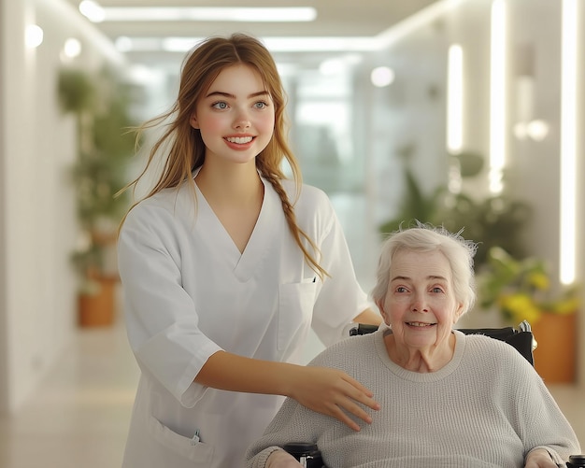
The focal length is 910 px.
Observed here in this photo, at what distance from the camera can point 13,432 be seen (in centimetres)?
464

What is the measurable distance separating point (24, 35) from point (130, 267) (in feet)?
12.9

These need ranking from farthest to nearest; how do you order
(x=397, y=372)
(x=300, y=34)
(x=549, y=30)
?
(x=300, y=34), (x=549, y=30), (x=397, y=372)

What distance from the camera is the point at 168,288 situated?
2010mm

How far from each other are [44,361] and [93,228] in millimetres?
1967

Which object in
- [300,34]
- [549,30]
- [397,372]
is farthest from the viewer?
[300,34]

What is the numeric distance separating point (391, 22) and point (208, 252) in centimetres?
696

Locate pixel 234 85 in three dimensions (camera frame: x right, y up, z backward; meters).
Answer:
(-0.13, 0.34, -2.06)

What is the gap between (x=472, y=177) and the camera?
7.29 metres

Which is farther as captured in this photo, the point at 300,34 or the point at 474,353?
the point at 300,34

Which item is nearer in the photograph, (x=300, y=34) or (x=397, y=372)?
(x=397, y=372)

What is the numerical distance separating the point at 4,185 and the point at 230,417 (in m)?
3.26

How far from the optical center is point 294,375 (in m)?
1.90

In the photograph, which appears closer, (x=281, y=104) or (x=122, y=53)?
(x=281, y=104)

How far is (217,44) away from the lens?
210 cm

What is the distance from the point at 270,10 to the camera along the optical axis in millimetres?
8133

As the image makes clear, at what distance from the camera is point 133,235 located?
81.0 inches

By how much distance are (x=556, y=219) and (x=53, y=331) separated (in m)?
3.68

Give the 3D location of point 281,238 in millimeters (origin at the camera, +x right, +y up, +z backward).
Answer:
(-26, -11, -2213)

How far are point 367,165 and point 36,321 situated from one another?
3975 mm

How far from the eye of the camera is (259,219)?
2.19m

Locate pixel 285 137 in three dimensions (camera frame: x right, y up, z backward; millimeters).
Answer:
(-18, 248, -2330)

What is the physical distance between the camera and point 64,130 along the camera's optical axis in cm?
734
